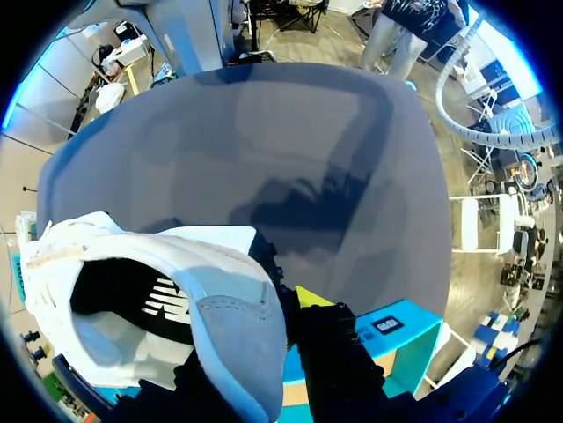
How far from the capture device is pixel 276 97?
1.167 ft

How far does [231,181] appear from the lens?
34.0 centimetres

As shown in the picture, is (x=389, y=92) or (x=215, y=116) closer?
(x=215, y=116)

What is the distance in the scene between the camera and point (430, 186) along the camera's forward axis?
0.385 m

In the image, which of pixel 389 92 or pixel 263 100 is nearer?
pixel 263 100

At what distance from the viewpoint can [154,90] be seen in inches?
12.96

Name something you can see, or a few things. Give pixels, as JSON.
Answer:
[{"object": "sneaker", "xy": [201, 316]}]

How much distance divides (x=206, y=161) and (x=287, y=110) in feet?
0.662

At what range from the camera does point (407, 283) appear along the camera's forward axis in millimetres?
364

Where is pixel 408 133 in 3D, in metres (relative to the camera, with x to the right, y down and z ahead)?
(0.354, -0.226, 0.386)

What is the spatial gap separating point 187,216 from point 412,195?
1.675ft

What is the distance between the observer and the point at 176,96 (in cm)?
33.5

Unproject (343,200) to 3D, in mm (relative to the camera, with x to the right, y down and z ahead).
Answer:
(127, -30, 357)

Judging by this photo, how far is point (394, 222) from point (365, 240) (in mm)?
90

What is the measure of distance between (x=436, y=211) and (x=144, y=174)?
741mm

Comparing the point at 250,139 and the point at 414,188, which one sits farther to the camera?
the point at 414,188

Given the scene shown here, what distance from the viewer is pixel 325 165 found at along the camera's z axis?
35.7cm

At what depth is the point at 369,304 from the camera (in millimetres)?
352
